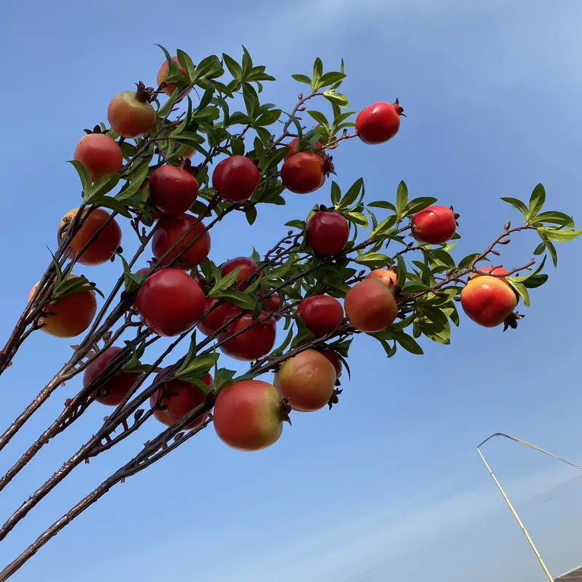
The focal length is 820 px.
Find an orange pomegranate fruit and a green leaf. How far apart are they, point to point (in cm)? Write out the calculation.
Orange pomegranate fruit: pixel (306, 380), depth ≈ 61.9 cm
Green leaf: pixel (238, 298), depth ≈ 61.9 cm
Difference across the image ≈ 8.1 cm
Depth difference = 61.9 - 61.9 = 0.0 cm
Total distance = sqrt(difference across the image^2 + depth difference^2) = sqrt(8.1^2 + 0.0^2) = 8.1 cm
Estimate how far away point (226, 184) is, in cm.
65.5
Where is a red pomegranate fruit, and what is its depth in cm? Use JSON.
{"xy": [169, 302], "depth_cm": 59.0}
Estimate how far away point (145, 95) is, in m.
0.671
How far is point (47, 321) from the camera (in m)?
0.653
